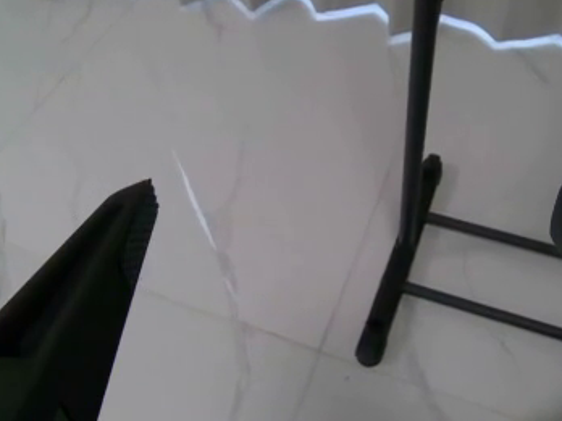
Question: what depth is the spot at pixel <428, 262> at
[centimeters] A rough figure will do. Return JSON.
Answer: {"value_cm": 85}

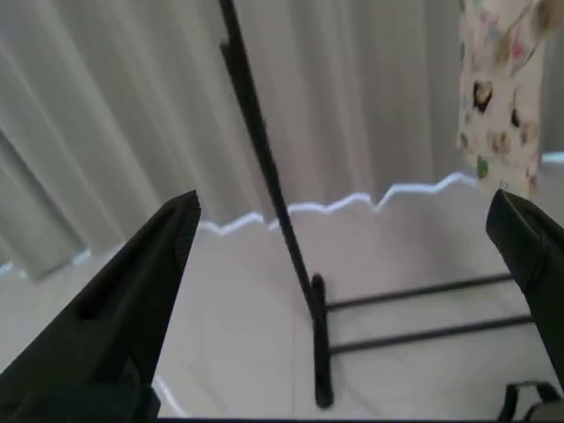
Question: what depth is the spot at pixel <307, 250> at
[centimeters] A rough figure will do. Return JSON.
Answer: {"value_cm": 129}

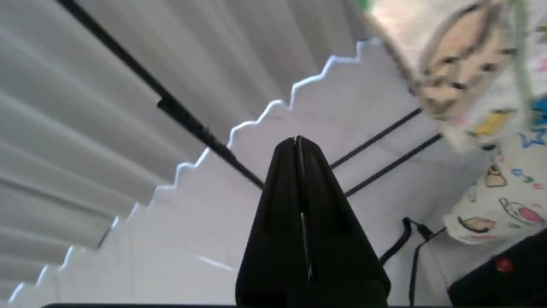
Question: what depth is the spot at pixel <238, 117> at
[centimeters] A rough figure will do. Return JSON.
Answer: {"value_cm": 147}

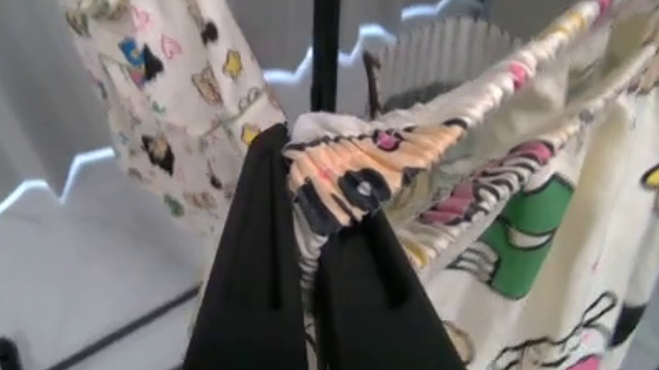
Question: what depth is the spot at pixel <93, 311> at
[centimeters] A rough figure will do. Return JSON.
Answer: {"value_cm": 115}

